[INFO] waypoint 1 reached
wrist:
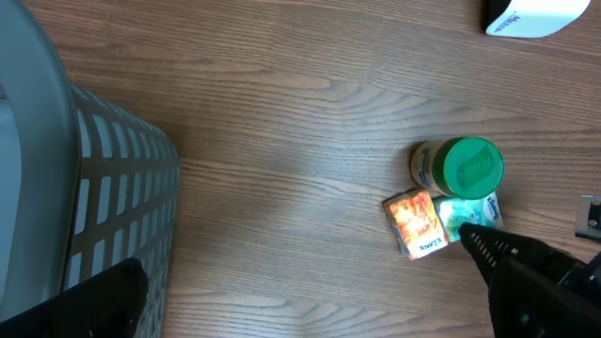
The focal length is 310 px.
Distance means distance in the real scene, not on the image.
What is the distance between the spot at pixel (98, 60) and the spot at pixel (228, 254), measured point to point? 28.4 centimeters
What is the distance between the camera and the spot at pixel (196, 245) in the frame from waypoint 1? 38.2 centimeters
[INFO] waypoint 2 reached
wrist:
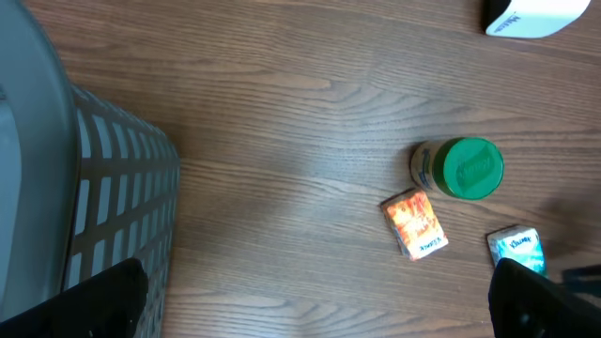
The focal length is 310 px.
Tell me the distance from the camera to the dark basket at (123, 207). 19.4 centimeters
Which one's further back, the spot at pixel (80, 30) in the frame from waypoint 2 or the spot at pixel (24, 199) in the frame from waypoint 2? the spot at pixel (80, 30) in the frame from waypoint 2
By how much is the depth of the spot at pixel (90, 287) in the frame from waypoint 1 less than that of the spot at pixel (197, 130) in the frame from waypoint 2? 30.0 centimeters
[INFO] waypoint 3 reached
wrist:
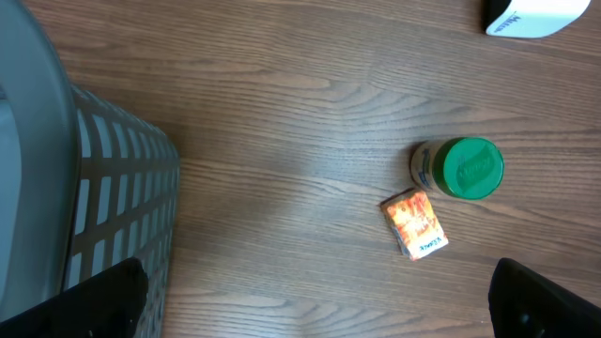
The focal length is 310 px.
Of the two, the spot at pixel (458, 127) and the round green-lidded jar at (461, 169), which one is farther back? the spot at pixel (458, 127)
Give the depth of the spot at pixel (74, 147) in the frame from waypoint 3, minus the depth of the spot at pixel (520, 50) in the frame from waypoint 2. -28.5 centimeters
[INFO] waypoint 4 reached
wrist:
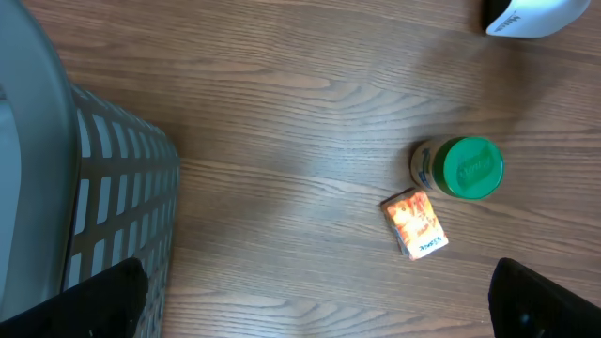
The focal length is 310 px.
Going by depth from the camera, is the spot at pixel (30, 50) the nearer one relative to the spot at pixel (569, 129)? yes
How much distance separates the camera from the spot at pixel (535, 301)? 7.6 centimeters
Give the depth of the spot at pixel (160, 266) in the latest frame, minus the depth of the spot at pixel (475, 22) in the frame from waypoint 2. -7.4 centimeters
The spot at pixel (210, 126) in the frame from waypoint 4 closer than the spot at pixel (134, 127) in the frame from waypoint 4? no
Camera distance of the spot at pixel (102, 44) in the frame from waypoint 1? 36.3 centimeters
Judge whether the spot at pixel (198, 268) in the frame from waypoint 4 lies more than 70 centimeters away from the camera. no
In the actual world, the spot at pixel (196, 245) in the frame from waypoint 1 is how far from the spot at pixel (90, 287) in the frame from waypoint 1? 32.5 centimeters
